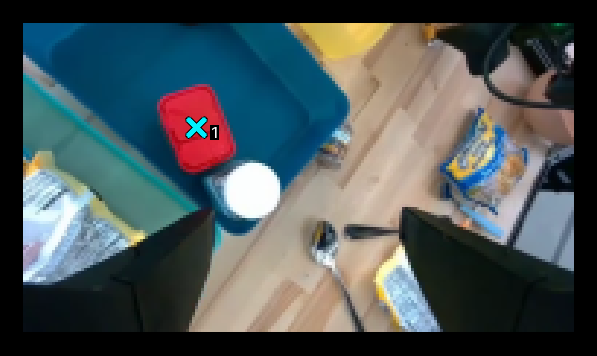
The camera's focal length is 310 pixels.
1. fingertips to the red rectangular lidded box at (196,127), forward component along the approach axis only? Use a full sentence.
The approach depth from the fingertips to the red rectangular lidded box at (196,127) is about 14.5 cm.
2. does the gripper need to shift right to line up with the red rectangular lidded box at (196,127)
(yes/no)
No
